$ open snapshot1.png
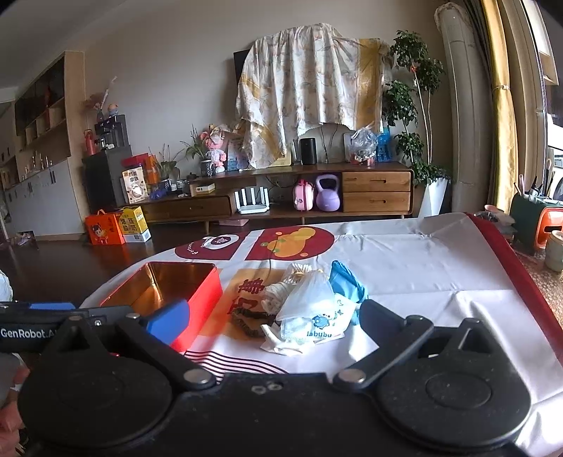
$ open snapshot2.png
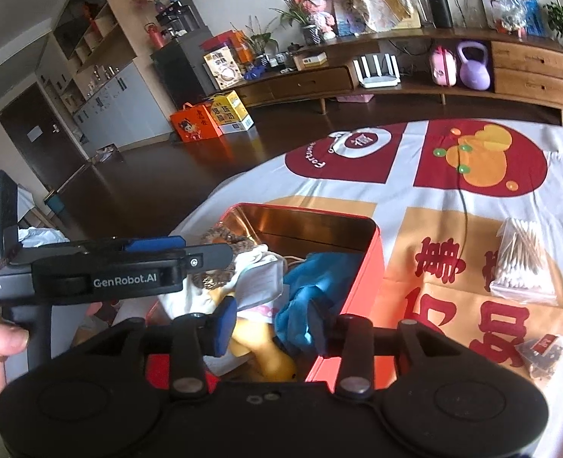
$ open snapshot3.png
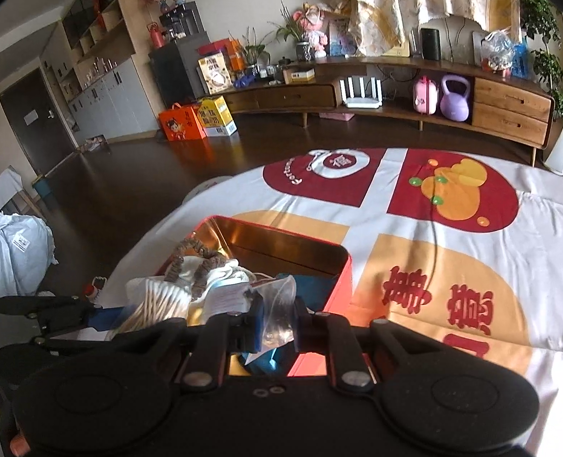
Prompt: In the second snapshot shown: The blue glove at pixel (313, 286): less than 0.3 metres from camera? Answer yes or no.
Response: yes

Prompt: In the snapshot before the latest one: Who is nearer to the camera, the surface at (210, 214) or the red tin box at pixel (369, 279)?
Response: the red tin box at pixel (369, 279)

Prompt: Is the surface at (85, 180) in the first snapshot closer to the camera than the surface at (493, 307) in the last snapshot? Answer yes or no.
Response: no

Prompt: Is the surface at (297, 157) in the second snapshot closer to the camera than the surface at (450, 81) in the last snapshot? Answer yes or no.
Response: yes

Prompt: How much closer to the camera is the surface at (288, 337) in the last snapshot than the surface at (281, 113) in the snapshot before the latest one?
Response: 1.91 metres

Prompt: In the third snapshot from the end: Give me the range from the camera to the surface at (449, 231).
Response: roughly 0.59 metres

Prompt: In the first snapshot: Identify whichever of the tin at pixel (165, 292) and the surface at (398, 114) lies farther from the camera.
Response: the surface at (398, 114)

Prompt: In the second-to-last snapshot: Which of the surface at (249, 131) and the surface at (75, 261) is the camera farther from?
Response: the surface at (249, 131)

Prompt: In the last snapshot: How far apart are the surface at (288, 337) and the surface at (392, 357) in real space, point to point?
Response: roughly 0.07 metres

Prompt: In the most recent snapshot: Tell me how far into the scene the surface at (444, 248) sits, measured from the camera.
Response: roughly 0.28 metres

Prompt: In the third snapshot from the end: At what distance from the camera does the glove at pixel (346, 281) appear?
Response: roughly 0.40 metres

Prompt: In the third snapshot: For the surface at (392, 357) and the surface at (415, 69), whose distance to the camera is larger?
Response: the surface at (415, 69)

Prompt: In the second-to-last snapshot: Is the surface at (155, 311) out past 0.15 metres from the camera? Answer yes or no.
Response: yes

